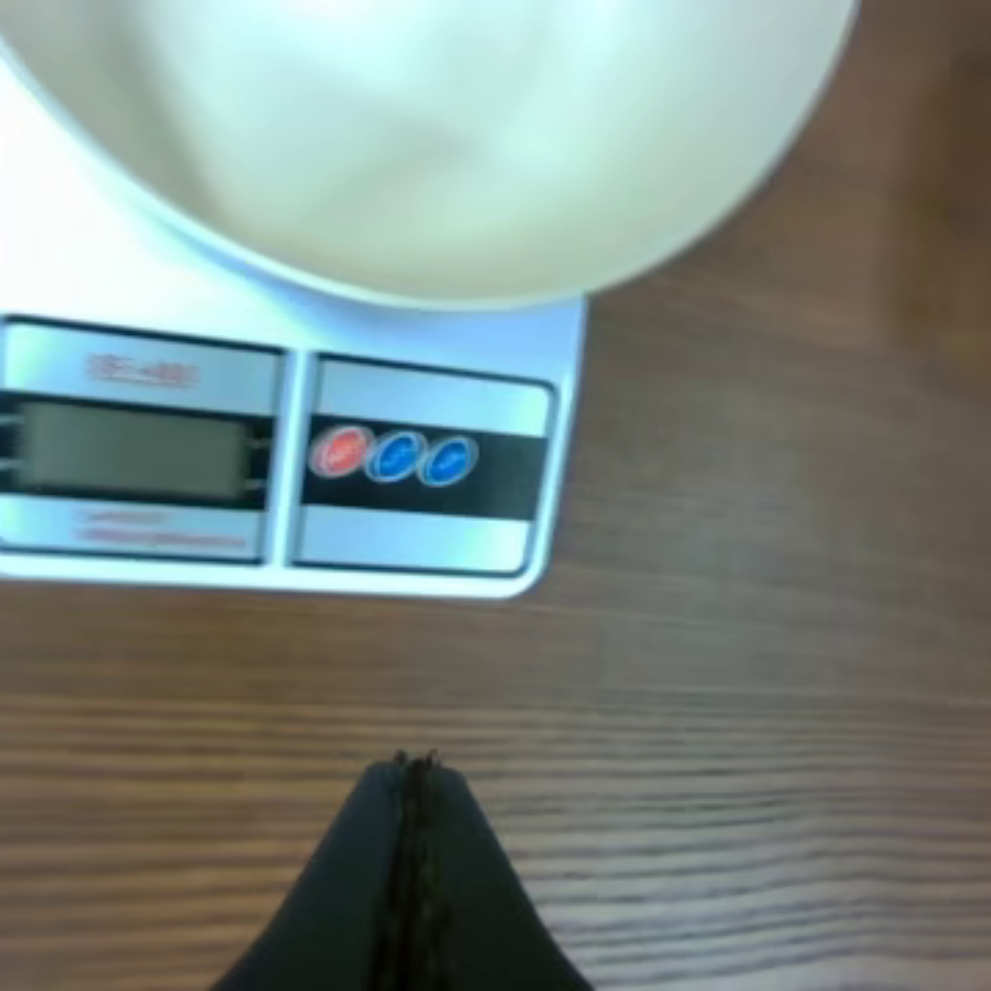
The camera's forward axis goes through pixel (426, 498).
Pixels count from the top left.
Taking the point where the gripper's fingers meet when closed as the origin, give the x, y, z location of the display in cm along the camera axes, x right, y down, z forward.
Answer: [-7.6, -4.5, 11.6]
